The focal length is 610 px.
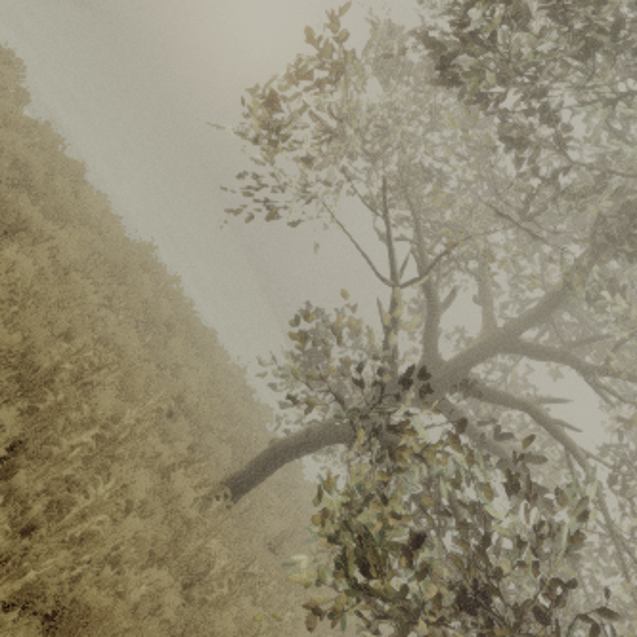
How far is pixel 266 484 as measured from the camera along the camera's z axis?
13.6 meters

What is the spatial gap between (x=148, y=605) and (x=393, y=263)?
4.74 m

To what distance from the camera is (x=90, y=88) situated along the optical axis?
29700mm

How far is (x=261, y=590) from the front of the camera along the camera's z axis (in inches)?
336

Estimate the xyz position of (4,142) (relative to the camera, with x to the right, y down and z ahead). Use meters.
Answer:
(-5.04, -2.89, 9.89)

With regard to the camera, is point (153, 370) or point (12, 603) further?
point (153, 370)

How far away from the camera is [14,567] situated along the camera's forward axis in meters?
5.01

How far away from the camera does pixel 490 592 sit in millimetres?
4892

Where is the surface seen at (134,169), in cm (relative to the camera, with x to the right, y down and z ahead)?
(-816, -680, 2722)

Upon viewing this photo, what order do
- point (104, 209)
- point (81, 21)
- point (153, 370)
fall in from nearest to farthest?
point (153, 370) < point (104, 209) < point (81, 21)

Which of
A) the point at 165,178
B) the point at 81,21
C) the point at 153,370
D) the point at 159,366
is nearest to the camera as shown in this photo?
the point at 153,370

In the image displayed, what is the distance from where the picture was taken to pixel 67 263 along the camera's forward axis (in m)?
8.92

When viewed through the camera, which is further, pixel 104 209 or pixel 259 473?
pixel 104 209

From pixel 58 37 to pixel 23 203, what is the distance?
25368 mm

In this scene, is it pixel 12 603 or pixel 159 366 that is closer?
pixel 12 603

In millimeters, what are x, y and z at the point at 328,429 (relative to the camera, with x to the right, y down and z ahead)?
(165, 1638, 9609)

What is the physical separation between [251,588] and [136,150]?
28190 mm

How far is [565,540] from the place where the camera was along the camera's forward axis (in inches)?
177

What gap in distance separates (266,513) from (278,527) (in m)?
0.38

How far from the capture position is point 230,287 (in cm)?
3473

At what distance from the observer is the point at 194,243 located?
3108 centimetres
